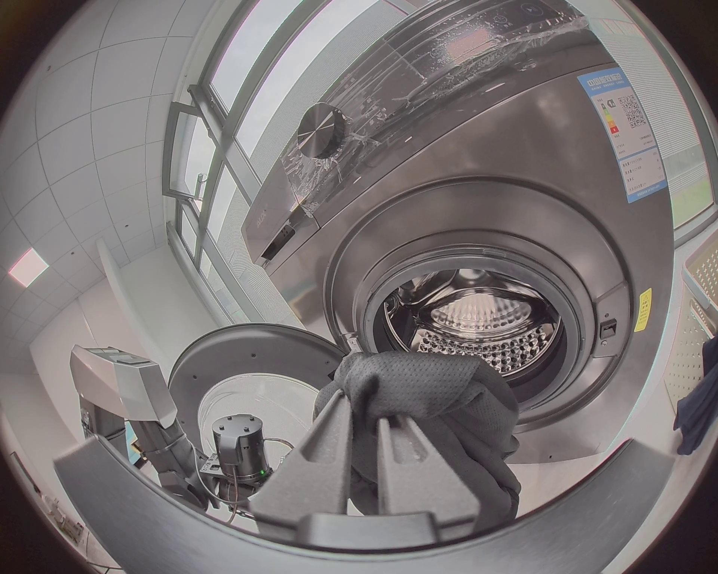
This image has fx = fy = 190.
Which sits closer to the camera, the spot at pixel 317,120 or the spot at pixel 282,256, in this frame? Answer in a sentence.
In this photo, of the spot at pixel 317,120 and the spot at pixel 282,256, the one closer to the camera is the spot at pixel 317,120.
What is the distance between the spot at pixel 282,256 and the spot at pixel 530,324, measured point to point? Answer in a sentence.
The distance of the spot at pixel 282,256 from the spot at pixel 530,324 is about 60.7cm.
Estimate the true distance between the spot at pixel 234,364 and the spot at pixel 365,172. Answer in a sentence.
A straight line from the spot at pixel 234,364 to the spot at pixel 365,172 would be 35.0cm long.
